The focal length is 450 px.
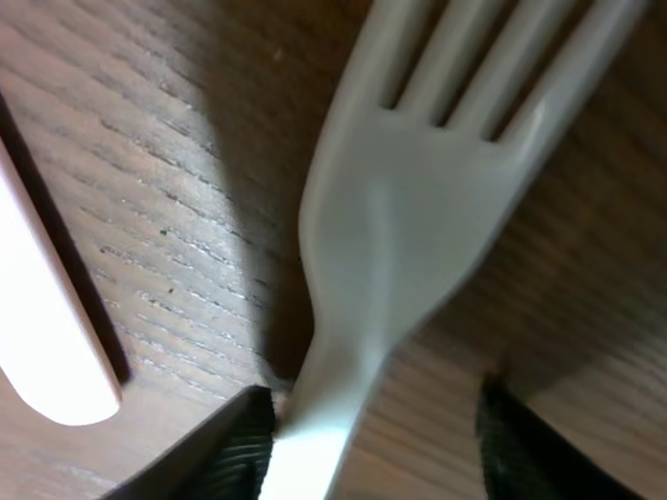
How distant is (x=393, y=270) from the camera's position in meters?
0.061

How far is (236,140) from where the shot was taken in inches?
2.46

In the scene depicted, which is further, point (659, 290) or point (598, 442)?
point (598, 442)

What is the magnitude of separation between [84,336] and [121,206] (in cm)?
3.4

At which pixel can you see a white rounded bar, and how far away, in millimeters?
[6, 250], 80 millimeters

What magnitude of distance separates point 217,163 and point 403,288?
32 mm

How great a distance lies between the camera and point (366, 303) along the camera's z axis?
66mm

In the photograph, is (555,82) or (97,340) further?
(97,340)

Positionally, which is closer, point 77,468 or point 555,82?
point 555,82

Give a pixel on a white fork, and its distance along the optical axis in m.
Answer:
[407, 209], 0.056 m

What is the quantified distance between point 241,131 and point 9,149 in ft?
0.118

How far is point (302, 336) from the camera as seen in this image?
8.7cm

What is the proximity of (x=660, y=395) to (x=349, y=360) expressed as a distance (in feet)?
0.207

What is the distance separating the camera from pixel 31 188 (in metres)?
0.074

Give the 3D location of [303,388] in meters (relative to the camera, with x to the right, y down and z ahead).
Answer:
(-0.005, 0.025, 0.082)

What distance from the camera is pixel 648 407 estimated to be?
0.086 metres

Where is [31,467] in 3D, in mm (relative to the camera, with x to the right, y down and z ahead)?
(-93, 67, 146)

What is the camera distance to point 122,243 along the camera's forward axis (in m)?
0.078

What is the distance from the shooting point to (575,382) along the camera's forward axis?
84mm
